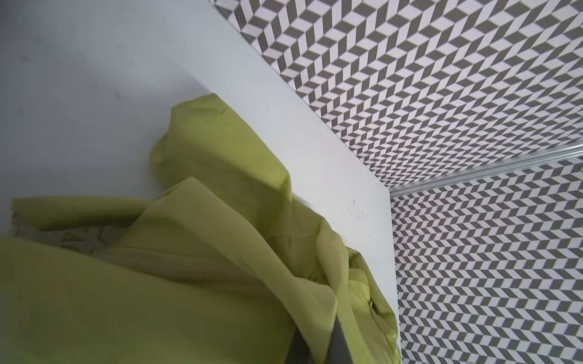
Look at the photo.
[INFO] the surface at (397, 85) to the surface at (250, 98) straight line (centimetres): 31.7
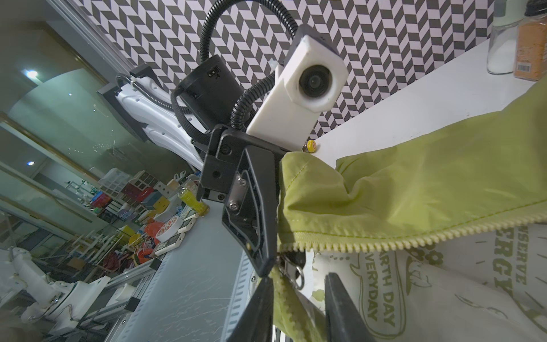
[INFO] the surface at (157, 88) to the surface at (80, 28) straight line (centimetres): 43.5
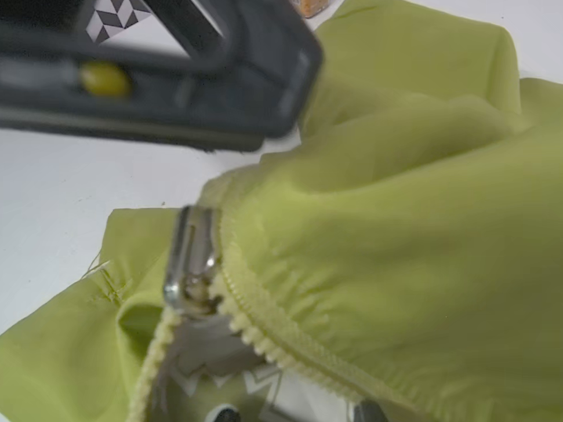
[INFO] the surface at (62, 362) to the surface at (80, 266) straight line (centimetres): 10.1
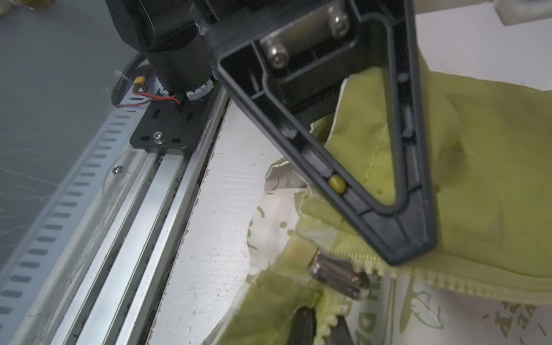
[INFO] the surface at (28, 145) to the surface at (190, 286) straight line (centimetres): 26.2
